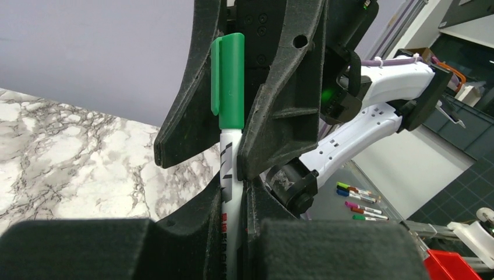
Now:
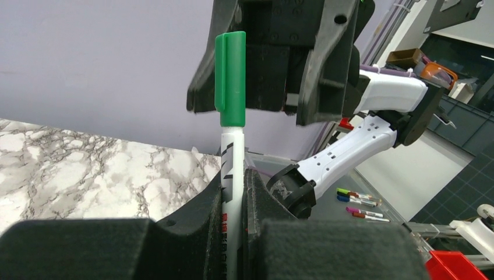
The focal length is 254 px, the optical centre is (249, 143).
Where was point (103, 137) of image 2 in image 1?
[102, 114]
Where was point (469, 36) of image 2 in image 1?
[481, 38]
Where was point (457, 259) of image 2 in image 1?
[454, 260]
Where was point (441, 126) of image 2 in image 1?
[446, 127]
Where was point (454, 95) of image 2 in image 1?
[460, 98]
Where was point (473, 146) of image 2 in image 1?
[476, 150]
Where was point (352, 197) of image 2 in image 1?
[351, 192]
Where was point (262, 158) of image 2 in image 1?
hidden
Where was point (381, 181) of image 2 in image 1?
[380, 180]
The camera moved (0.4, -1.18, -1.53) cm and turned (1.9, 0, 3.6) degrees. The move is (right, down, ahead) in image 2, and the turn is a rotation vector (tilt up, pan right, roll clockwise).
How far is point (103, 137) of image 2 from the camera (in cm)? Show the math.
Match in image 1: (102, 114)
Lens distortion: small
Corrected for the turn = (102, 114) rotated by (-1.9, 0, -3.6) degrees = (101, 132)
Shift in y = 132 − 137 = -5 px, too small to triangulate
Depth by eye ≈ 56.3 cm
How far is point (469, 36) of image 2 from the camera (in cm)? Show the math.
Match in image 1: (481, 38)
Lens distortion: small
Corrected for the turn = (481, 38) rotated by (-1.9, 0, -3.6) degrees = (471, 34)
Shift in x = 471 − 469 = 2 px, too small to triangulate
Depth by eye ≈ 225.5 cm
